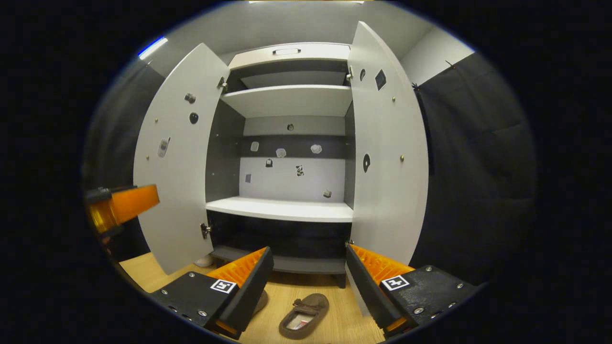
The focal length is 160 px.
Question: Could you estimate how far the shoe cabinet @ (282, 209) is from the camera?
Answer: approximately 18.7 inches

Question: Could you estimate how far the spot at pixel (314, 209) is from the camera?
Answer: approximately 19.7 inches

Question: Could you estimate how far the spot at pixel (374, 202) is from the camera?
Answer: approximately 10.0 inches

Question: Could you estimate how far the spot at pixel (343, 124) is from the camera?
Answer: approximately 27.4 inches

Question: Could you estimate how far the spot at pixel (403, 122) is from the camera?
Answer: approximately 5.9 inches

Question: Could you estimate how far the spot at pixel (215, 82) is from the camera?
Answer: approximately 13.9 inches

